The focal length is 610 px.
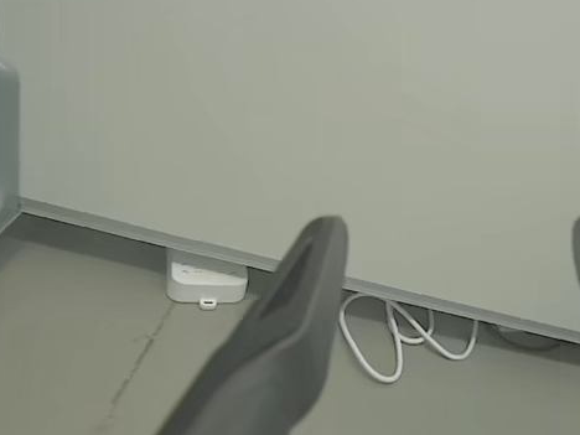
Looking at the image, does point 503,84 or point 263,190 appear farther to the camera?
point 263,190

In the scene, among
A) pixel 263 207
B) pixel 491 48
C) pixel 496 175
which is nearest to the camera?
pixel 491 48

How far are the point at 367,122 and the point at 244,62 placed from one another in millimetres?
140

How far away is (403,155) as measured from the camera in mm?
686

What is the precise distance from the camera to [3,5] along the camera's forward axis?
0.68 meters

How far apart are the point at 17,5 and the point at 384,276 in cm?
48.7

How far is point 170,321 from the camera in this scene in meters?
0.80

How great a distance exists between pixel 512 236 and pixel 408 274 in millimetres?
145

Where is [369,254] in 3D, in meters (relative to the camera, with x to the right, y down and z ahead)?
(0.099, 0.047, 0.772)

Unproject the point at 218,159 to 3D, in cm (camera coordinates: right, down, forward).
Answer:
(-7.5, -6.7, 73.3)

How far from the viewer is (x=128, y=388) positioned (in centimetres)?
71.9

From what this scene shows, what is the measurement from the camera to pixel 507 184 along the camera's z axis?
67.9 centimetres

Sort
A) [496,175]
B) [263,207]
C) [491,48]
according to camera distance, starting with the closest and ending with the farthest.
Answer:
[491,48] < [496,175] < [263,207]

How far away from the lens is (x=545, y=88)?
1.988 feet

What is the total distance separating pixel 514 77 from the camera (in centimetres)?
60.8

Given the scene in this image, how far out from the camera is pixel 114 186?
780 millimetres

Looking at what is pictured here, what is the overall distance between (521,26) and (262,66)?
0.895 ft

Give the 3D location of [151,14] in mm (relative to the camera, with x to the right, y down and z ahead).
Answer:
(-132, -203, 655)

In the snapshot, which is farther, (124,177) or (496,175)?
(124,177)

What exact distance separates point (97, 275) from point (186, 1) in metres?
0.37

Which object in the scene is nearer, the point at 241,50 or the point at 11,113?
the point at 241,50

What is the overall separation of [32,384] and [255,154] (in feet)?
1.05

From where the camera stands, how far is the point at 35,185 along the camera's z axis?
0.80 metres
